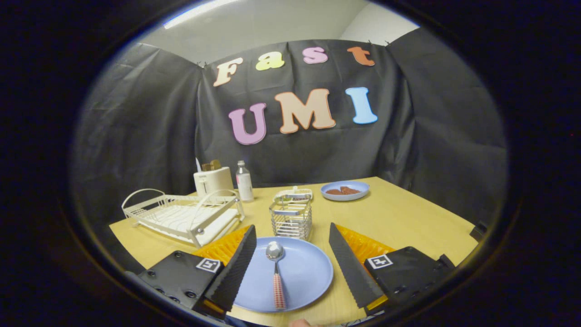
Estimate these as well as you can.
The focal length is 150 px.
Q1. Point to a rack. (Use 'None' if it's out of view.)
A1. [181, 215]

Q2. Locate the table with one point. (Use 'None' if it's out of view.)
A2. [408, 218]

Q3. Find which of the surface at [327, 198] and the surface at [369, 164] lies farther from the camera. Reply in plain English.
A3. Looks like the surface at [369, 164].

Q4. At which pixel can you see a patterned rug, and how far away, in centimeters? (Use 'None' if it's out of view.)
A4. None

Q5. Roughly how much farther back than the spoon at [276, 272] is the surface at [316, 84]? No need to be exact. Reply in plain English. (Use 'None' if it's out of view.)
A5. About 65 cm.

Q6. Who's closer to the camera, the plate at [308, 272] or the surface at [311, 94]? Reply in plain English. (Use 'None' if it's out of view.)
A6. The plate at [308, 272] is the nearer one.

